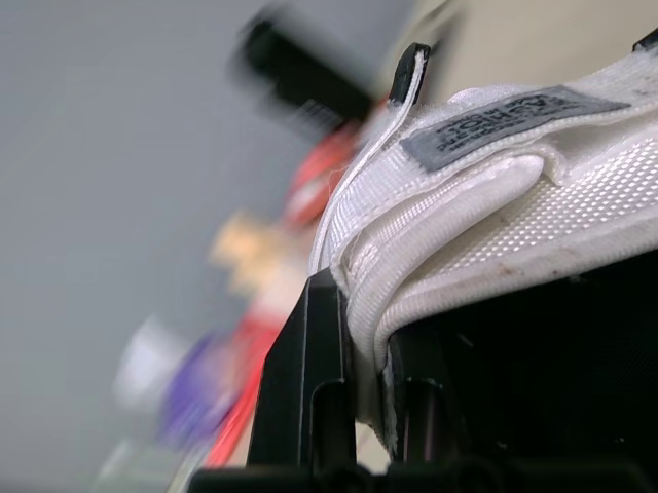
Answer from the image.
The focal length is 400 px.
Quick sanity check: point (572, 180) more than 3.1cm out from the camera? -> yes
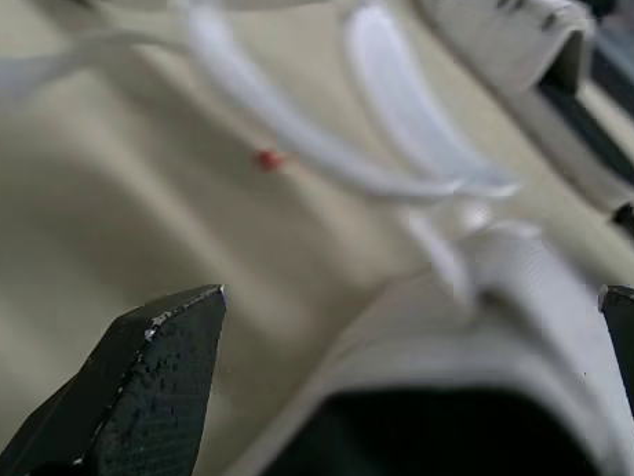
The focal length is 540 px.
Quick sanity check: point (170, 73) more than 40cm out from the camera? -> no
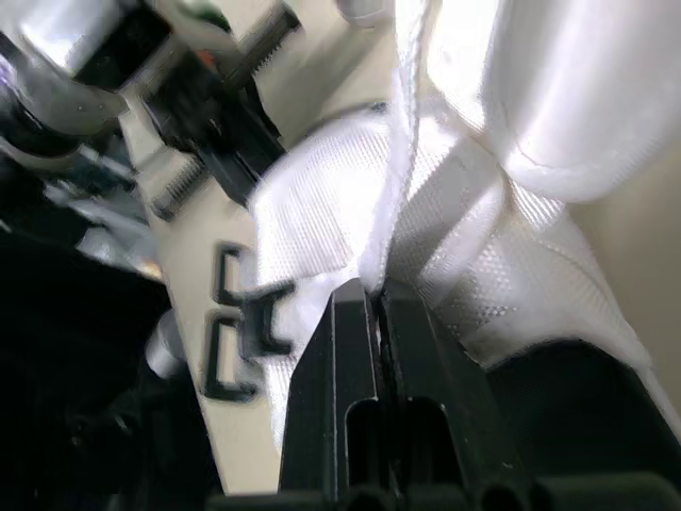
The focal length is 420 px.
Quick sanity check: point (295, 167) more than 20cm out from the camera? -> no
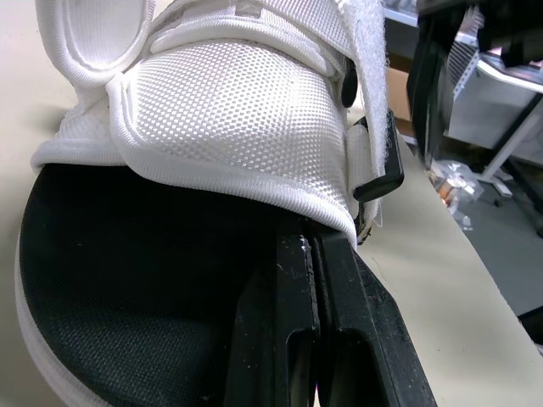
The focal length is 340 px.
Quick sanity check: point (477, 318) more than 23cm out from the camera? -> no
